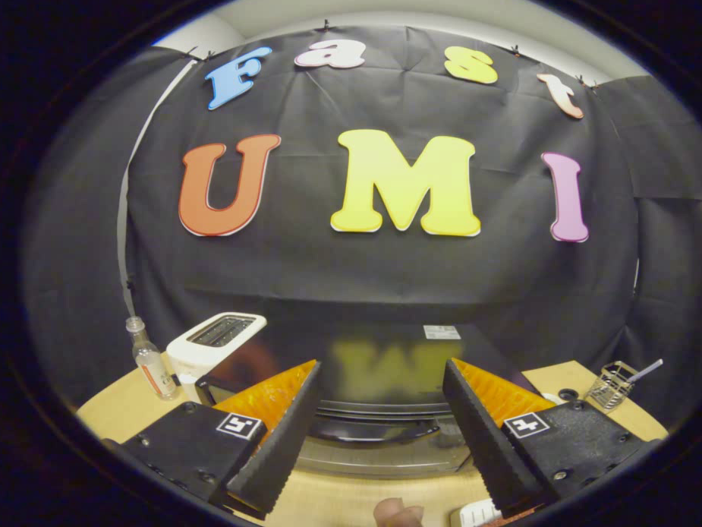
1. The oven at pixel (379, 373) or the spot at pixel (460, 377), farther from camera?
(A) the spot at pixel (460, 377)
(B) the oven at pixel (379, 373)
(B)
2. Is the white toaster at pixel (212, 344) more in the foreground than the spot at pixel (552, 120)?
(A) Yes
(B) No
(A)
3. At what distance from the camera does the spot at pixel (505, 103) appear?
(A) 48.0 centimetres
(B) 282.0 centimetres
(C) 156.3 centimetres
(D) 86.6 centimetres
(A)
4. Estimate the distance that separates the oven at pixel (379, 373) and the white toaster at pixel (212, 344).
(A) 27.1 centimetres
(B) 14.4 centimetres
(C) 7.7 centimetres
(A)
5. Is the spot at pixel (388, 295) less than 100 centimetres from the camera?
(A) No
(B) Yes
(B)
